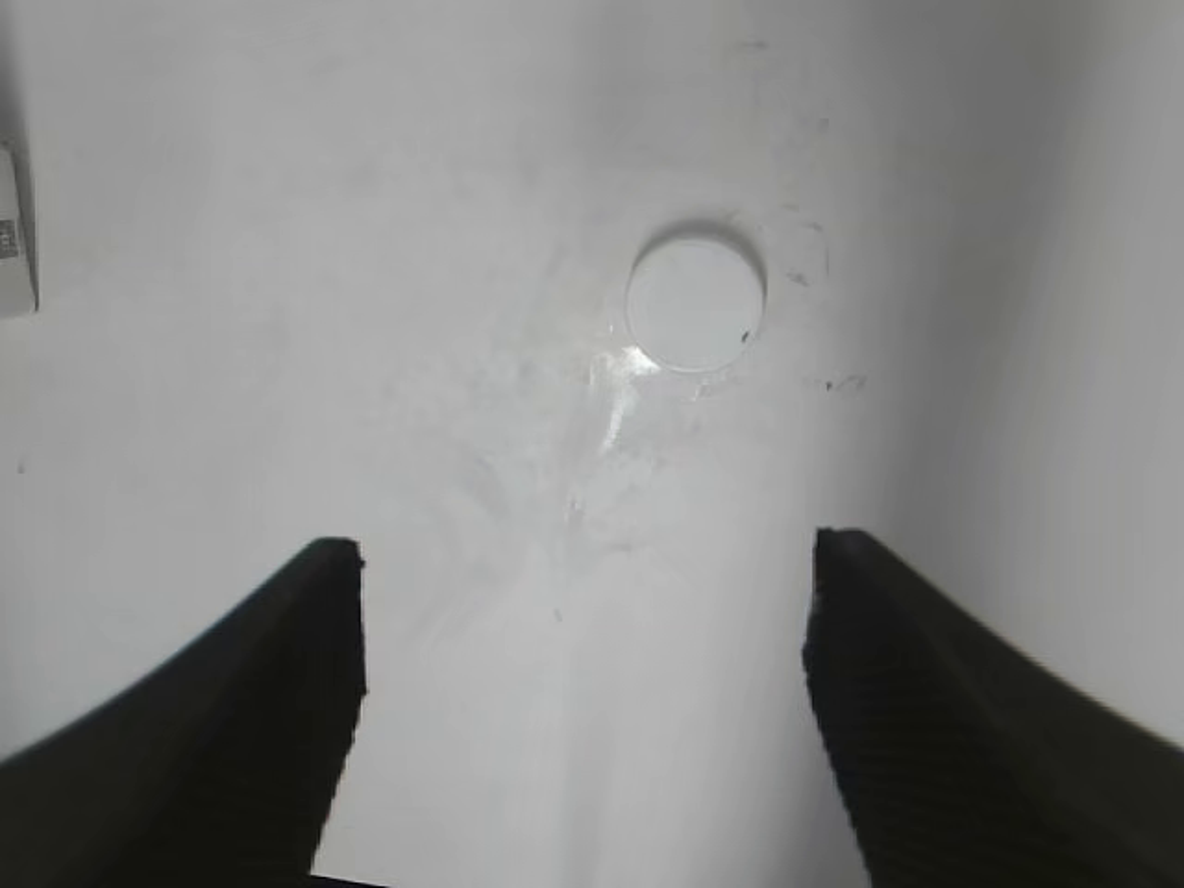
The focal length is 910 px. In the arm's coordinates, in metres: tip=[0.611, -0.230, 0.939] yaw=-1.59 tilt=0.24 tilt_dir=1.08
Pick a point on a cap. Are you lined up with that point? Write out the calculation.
Cap: at (696, 306)
Spot straight below the gripper: (687, 342)
Gap right in the image ≈ 0.002 m
Gap up in the image ≈ 0.010 m
Image right, in the arm's axes = (cos(yaw), sin(yaw)) = (cos(-1.59), sin(-1.59)) = (-0.019, -1.000)
Image up, in the arm's axes = (-sin(yaw), cos(yaw)) = (1.000, -0.019)
Move = gap right × image right + gap up × image up = 0.002 × (-0.019, -1.000) + 0.010 × (1.000, -0.019) = (0.010, -0.002) m
Goal = tip + move = (0.611, -0.230) + (0.010, -0.002) = (0.621, -0.232) m
Distance to move = √(0.010² + (-0.002)²) = 0.010 m
Lined up (within 0.02 m)? 0.010 < 0.02, so yes
